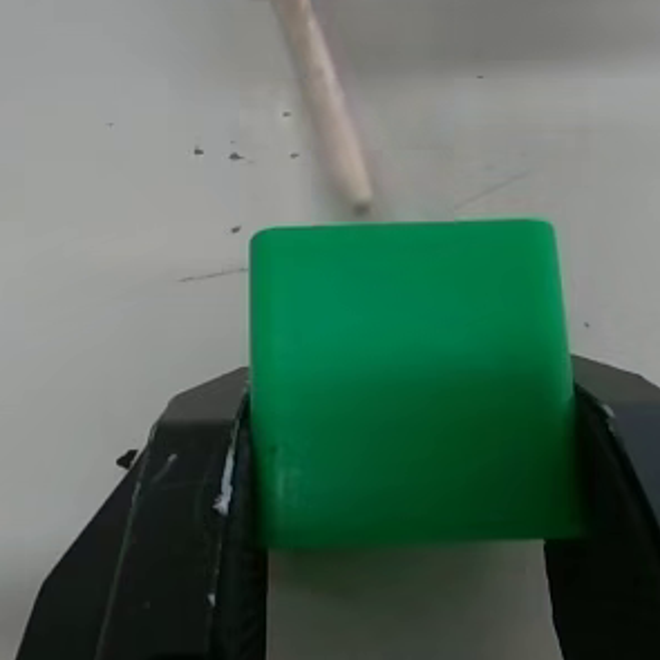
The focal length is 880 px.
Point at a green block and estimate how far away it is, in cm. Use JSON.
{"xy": [415, 381], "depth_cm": 7.8}
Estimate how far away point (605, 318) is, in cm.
10.5
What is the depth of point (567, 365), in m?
0.08
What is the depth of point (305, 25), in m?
0.12
